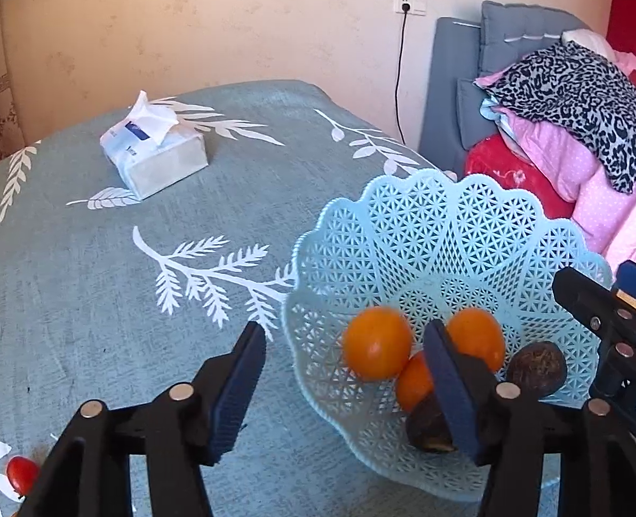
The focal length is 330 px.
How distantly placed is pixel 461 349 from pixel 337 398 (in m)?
0.074

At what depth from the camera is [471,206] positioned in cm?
23.1

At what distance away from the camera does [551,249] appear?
0.199m

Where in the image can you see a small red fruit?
[23, 472]

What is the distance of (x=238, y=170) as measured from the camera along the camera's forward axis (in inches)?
13.13

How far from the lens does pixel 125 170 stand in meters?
0.271

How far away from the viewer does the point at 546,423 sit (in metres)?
0.060

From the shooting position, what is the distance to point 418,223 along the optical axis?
9.36 inches

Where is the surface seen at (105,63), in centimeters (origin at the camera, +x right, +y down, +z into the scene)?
(-68.7, -59.6, 73.8)

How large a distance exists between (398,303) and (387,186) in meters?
0.083

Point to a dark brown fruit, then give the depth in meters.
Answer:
(538,368), 0.151 meters

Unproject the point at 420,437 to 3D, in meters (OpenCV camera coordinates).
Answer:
(0.044, 0.082, 0.128)

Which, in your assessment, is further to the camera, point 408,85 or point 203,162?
point 408,85

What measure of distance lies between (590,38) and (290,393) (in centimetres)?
228.6

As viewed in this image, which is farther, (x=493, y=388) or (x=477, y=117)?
(x=477, y=117)

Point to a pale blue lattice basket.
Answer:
(402, 221)

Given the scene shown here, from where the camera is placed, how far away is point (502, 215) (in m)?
0.223

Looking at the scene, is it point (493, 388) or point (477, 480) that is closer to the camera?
point (493, 388)

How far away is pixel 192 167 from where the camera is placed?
327 mm

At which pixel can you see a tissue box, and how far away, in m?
(156, 154), 0.287 m

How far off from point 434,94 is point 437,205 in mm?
1392
